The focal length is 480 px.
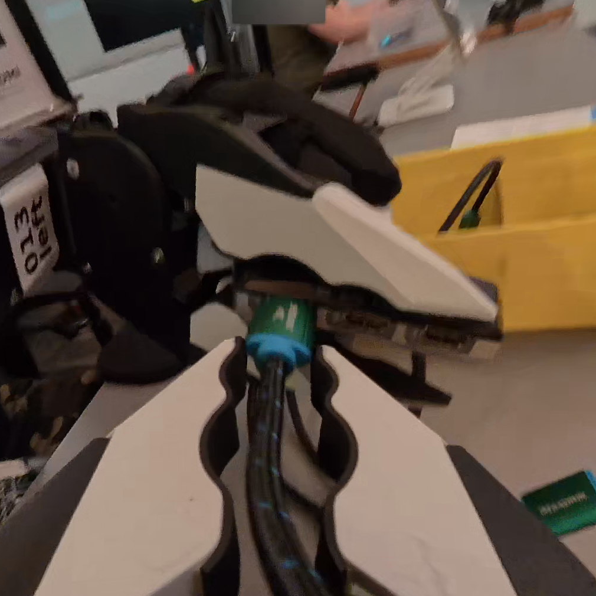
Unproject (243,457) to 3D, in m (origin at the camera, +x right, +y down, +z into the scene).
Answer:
(-0.044, 0.131, 0.365)

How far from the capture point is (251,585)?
10.59 inches

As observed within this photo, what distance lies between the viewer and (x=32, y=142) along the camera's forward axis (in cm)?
18.7

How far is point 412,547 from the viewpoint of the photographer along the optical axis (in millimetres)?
67

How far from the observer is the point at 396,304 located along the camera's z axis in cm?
14.7

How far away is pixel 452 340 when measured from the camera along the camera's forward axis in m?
0.15

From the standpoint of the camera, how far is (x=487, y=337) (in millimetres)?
147

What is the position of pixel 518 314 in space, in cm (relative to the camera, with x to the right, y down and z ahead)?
(18.6, 1.9, 41.7)

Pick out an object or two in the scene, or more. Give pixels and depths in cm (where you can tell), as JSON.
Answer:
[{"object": "switch", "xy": [372, 317], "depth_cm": 15.6}, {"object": "braided cable", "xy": [280, 491]}]

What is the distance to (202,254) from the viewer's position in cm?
19.0

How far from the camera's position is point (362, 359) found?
171 mm
